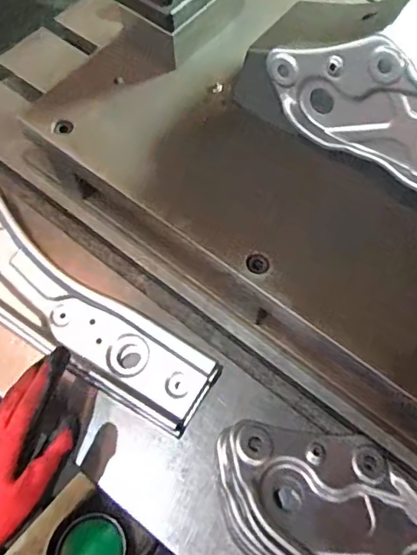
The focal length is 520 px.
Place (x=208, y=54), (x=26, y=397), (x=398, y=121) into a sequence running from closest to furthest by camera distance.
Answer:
1. (x=398, y=121)
2. (x=26, y=397)
3. (x=208, y=54)

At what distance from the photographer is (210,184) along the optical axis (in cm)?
51.8

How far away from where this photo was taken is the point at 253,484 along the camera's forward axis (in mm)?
432

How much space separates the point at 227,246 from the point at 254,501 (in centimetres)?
22.7

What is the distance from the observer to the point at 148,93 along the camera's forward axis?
0.55m

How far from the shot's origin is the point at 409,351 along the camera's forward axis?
0.47m

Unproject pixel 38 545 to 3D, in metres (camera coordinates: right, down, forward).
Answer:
(-0.182, 0.289, 0.636)

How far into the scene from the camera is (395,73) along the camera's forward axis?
1.286 feet

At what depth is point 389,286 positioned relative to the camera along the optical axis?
1.612 ft

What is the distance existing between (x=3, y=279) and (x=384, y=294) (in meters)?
0.40

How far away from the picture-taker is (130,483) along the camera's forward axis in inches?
21.35

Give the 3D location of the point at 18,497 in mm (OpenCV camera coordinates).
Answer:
(-139, 161, 430)

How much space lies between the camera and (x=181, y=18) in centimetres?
50.7

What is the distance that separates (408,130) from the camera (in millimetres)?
420

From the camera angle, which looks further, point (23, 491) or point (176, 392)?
point (176, 392)

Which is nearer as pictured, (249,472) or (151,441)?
(249,472)

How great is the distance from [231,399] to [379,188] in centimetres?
26.2

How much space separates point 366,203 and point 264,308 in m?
0.15

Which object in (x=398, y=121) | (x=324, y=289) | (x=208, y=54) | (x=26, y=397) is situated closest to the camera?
(x=398, y=121)

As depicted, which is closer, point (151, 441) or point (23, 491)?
point (23, 491)

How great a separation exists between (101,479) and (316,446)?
0.705 ft

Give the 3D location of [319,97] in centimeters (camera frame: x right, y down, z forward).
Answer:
(10.4, -16.8, 46.2)

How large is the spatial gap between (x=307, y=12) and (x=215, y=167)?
0.18 m
